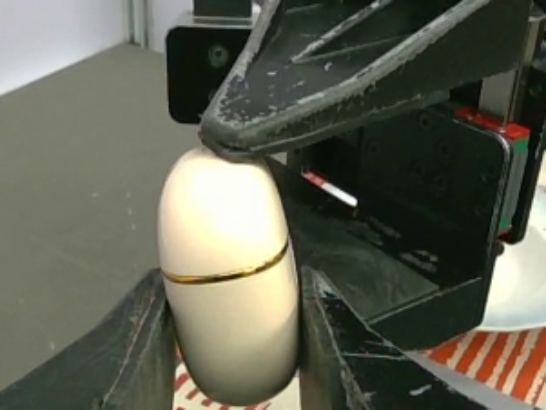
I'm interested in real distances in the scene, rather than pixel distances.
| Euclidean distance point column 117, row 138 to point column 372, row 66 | 594 mm |
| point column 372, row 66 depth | 142 mm |
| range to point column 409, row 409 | 81 mm |
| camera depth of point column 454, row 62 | 151 mm |
